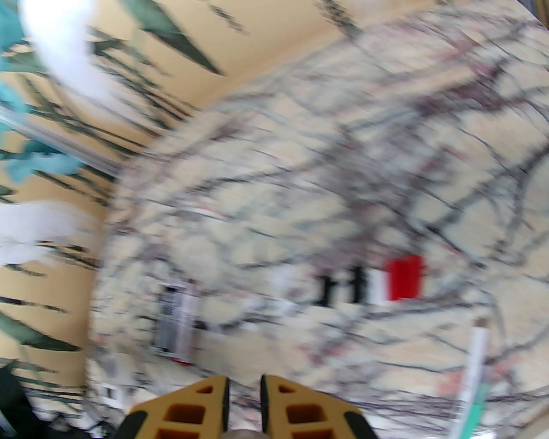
Not the pixel distance, the real one: how far is the spot at pixel column 465, row 100 from the spot at pixel column 163, row 241?
(A) 0.524 metres (B) 0.227 metres (C) 0.345 metres
Answer:
A
What's farther from the viewpoint: the spot at pixel column 163, row 241 or the spot at pixel column 357, row 48?
(A) the spot at pixel column 163, row 241 (B) the spot at pixel column 357, row 48
Answer:
A
What's the camera depth reading for the spot at pixel column 141, row 106?
(A) 0.278 metres (B) 0.187 metres (C) 0.618 metres (D) 0.415 metres
Answer:
C
i need the depth for the spot at pixel column 444, row 125
(A) 0.241 metres (B) 0.069 metres (C) 0.129 metres
Answer:
A
